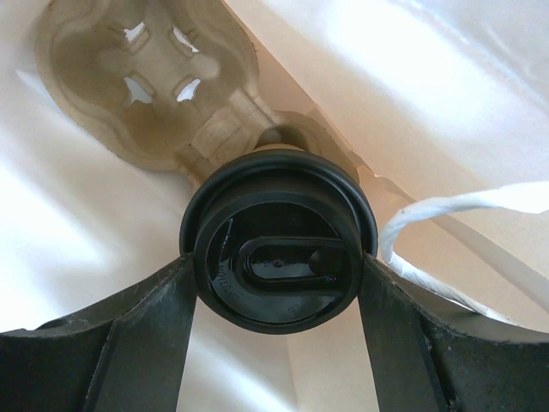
Give an estimate of the distance between pixel (x=344, y=295) and the takeout coffee at (x=282, y=249). Give it in centimetres. 3 cm
Does the gap between the lens and the brown paper bag at (x=104, y=215) exceed 30 cm? No
is pixel (x=452, y=346) behind the takeout coffee at (x=282, y=249) depth-wise No
Camera-to-pixel (x=77, y=398) range in centimetres? 6 cm
Identify whichever of pixel (x=93, y=195) and pixel (x=425, y=330) lies farther from the camera. Pixel (x=93, y=195)
